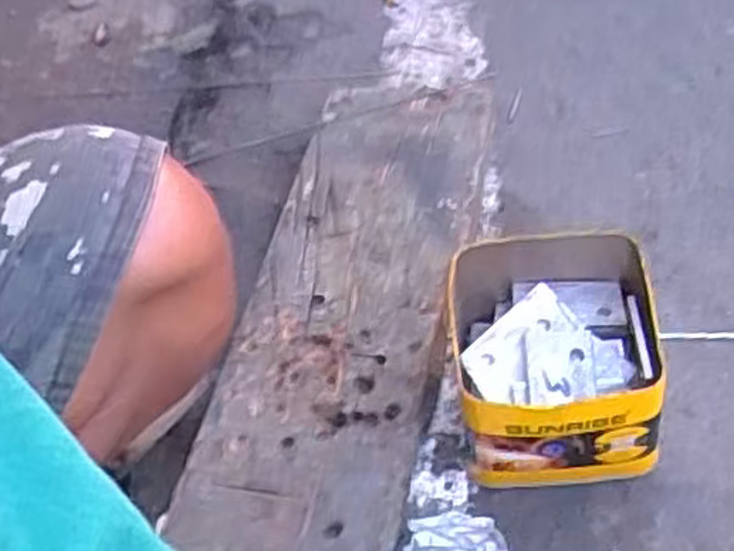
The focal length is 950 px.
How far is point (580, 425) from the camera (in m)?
0.520
